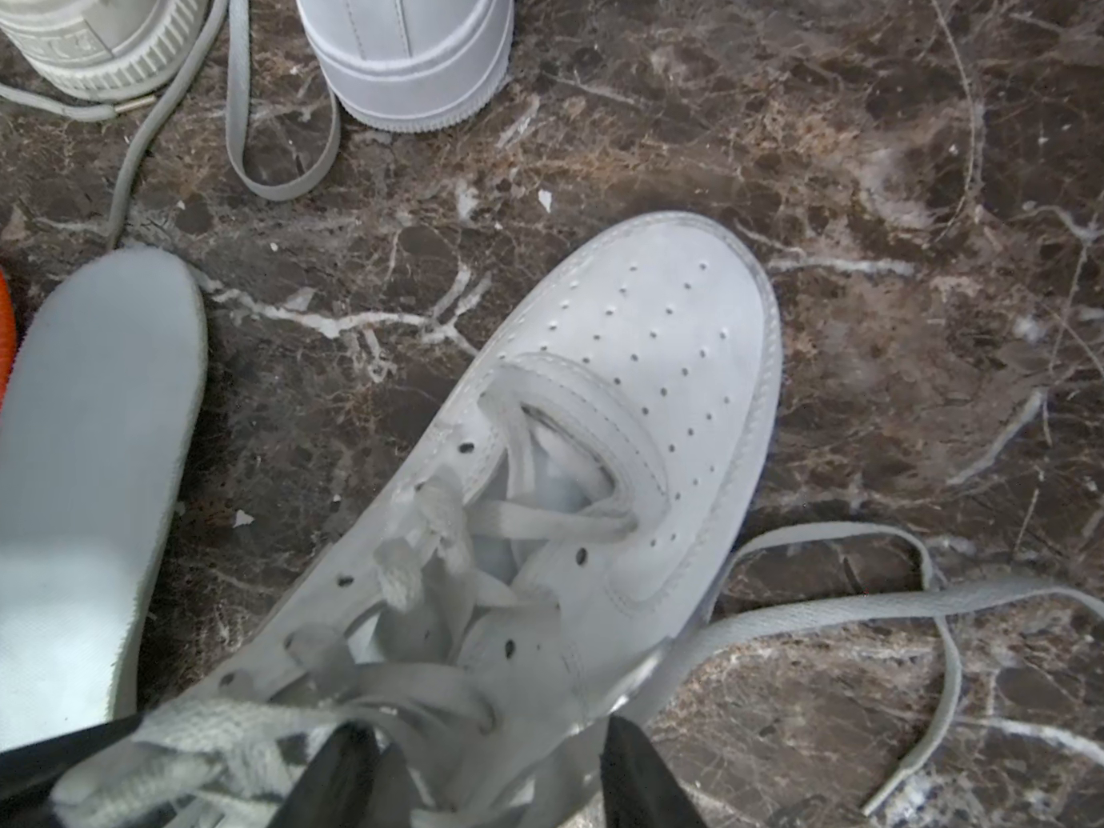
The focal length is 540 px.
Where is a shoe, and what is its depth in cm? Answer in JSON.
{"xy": [407, 15], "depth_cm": 16.0}
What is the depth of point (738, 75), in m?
0.201
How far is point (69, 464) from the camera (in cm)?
20.5
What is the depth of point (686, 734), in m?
0.183
